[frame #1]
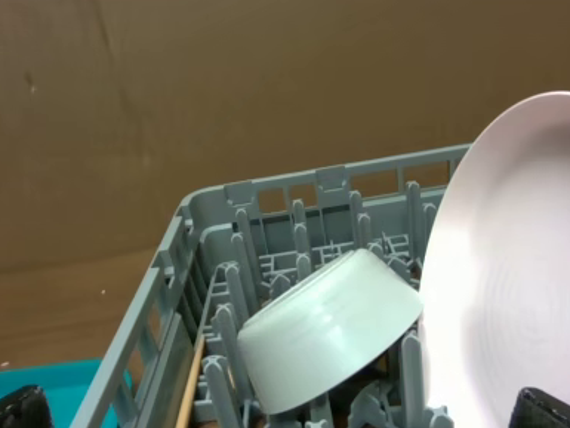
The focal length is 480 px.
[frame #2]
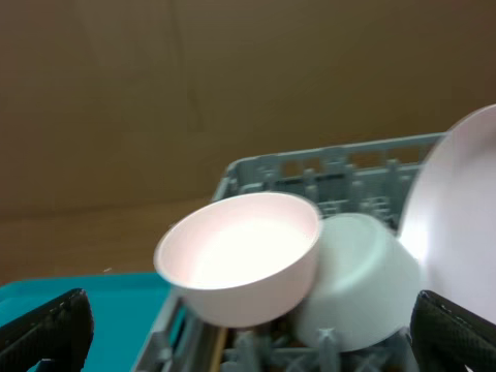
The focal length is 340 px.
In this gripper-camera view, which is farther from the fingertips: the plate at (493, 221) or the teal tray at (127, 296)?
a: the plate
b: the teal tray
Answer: b
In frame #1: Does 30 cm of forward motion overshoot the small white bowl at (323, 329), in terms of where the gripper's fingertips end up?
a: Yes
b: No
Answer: a
